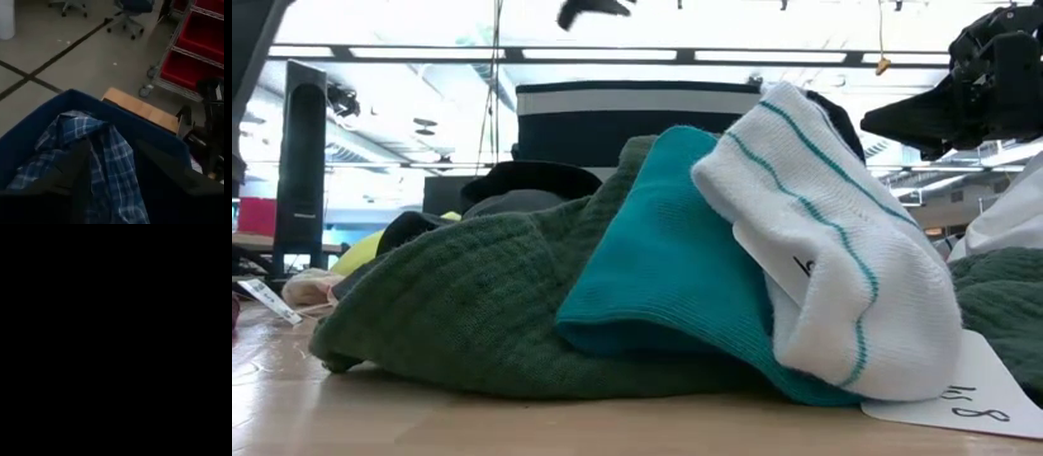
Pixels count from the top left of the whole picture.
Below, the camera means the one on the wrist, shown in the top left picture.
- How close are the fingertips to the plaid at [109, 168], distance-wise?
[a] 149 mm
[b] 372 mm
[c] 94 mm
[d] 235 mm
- d
